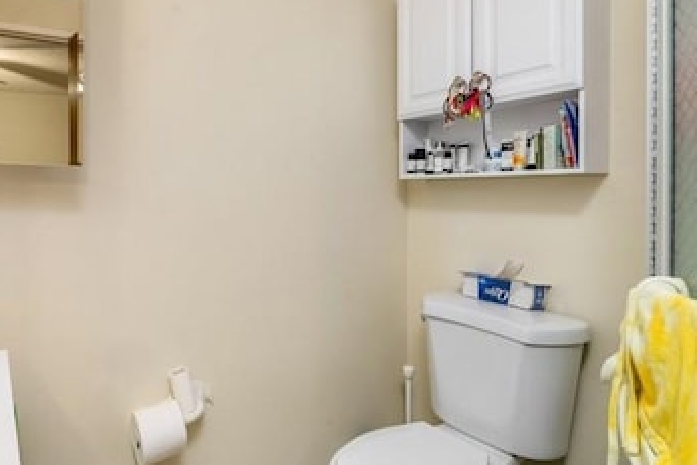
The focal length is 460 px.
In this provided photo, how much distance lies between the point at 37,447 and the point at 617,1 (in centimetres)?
192

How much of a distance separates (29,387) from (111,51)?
899 millimetres

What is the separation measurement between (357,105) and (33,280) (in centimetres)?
122

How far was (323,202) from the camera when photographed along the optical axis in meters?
1.64

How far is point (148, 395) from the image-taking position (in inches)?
49.3

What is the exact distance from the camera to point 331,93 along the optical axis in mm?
1631

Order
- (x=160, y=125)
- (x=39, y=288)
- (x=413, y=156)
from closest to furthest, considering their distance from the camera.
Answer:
(x=39, y=288) → (x=160, y=125) → (x=413, y=156)

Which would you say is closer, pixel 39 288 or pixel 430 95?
pixel 39 288

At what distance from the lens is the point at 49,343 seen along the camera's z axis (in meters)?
1.06

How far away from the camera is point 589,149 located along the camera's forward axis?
138 cm

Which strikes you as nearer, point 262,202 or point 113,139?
point 113,139

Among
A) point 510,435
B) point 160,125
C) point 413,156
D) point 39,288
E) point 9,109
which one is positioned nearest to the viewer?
point 9,109

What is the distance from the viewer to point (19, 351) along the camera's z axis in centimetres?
101

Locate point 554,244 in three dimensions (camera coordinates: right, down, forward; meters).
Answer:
(0.58, 0.02, 1.57)

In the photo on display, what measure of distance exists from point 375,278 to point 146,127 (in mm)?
1024

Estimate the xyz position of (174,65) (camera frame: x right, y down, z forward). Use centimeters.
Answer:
(-51, -49, 123)

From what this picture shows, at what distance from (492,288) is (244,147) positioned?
2.92 ft

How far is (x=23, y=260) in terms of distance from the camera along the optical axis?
1.00 m

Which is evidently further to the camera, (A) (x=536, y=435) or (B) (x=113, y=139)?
(A) (x=536, y=435)

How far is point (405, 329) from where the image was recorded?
196cm

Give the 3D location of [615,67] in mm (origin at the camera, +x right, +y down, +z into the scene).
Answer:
(690, -459, 1420)

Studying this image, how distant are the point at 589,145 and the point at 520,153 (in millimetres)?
172

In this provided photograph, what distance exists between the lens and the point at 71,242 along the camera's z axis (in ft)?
3.53
